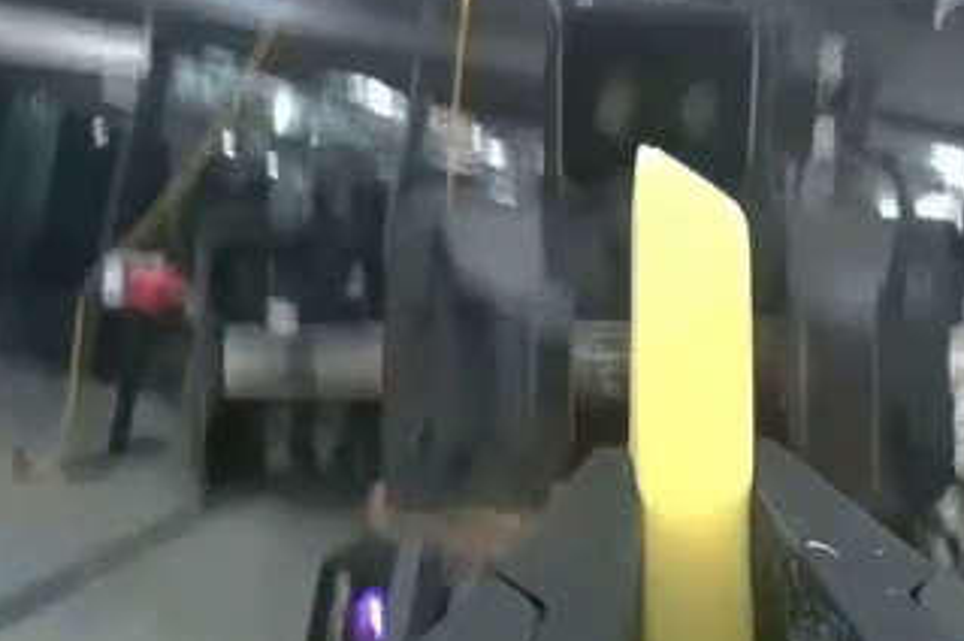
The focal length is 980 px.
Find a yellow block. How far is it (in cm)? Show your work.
Pixel: (690, 222)
Endpoints: (633, 449), (750, 448)
Size in pixels = sqrt((750 - 633)**2 + (449 - 448)**2) = 117 px
True size ~ 1.2 cm
Depth = focal length * true size / size in pixels = 980 * 1.2 / 117 = 10.1 cm
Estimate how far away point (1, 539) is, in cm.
342.7
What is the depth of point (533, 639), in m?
0.06
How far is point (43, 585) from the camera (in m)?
3.14
